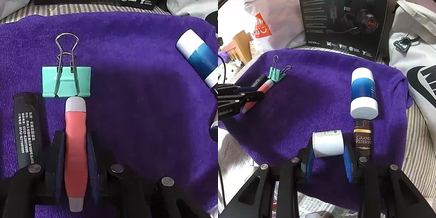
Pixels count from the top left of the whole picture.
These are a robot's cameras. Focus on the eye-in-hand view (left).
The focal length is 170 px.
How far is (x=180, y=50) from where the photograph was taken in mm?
203

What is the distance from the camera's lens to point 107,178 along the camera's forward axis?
3.21 inches

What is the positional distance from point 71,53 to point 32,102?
6.9 centimetres

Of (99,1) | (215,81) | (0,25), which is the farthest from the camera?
(99,1)

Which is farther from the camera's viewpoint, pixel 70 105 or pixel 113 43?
pixel 113 43

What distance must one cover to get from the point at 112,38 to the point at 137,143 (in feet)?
0.385

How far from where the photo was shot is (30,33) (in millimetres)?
135

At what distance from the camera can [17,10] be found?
18.3 centimetres

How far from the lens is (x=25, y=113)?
115 millimetres

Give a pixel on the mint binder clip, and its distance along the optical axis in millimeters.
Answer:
(66, 81), 133 millimeters

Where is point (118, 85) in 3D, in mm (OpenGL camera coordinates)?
(10, 23, -160)

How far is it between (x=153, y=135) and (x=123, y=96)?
4.6 centimetres

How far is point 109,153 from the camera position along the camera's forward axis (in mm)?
99

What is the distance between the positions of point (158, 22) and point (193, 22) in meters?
0.075

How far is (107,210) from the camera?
111 millimetres

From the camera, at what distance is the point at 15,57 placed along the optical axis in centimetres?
13.4

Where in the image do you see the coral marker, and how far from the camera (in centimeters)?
(75, 150), 11.3 centimeters

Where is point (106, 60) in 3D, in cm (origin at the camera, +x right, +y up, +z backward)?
(-0.1, 5.1, -16.9)

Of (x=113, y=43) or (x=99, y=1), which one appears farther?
(x=99, y=1)
